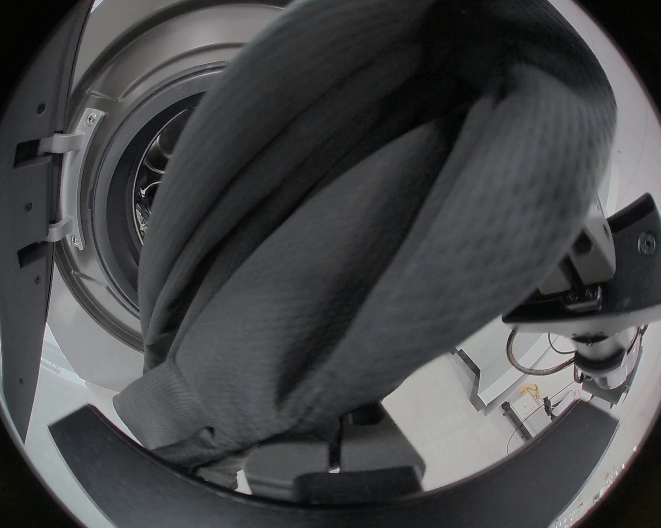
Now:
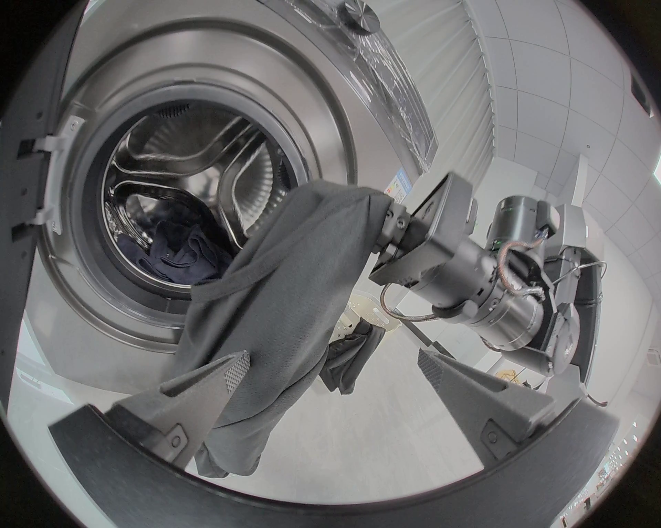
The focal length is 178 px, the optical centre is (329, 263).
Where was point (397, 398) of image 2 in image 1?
[421, 407]
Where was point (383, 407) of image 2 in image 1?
[408, 416]
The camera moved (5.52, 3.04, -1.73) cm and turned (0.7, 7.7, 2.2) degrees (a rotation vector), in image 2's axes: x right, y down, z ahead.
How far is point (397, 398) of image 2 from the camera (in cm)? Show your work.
In image 1: (421, 407)
Lens distortion: too large to triangulate
Estimated depth ≈ 80.5 cm
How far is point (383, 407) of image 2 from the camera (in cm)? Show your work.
In image 1: (408, 416)
Lens distortion: too large to triangulate
Estimated depth ≈ 69.6 cm
